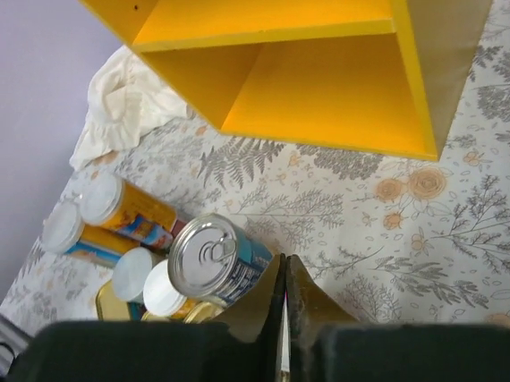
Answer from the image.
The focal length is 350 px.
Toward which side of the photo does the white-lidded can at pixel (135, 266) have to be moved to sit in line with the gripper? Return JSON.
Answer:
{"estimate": "right"}
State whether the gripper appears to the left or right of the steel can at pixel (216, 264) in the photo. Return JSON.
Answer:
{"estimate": "right"}
